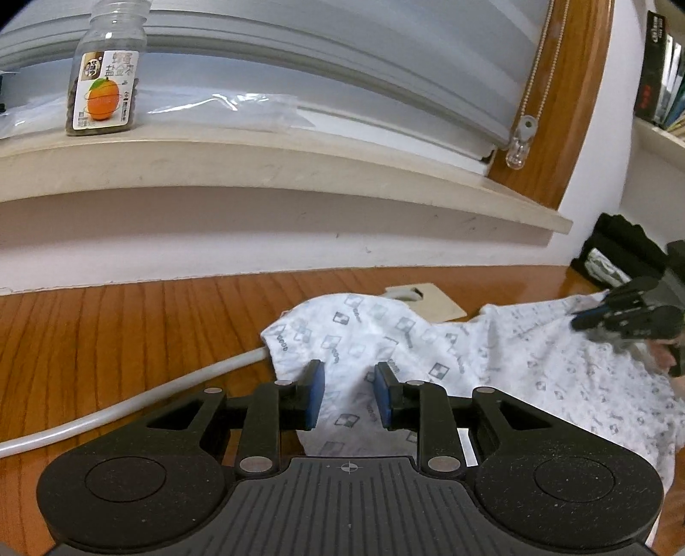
Question: What is the distance between the camera and the sill at (257,157)?
Answer: 16.5cm

Question: The wooden bench at (129,325) — depth?
Answer: 16.8cm

Question: Which one is deeper in the image, point (80,186) or point (195,191)?
Answer: point (195,191)

Question: What's the 3D distance point (80,186) to the sill at (257,157)?
Answer: 10.2cm

Question: What's the distance to point (329,15) from the camera position?
Answer: 20.6cm

Question: In this picture, how far from the camera is point (352,223)?
Answer: 27.7cm

Question: Is point (156,55) at less than 30cm from the camera? True or false?
Answer: true

Question: What depth would a depth sensor at the camera report for point (376,122)?
Answer: 32.1cm

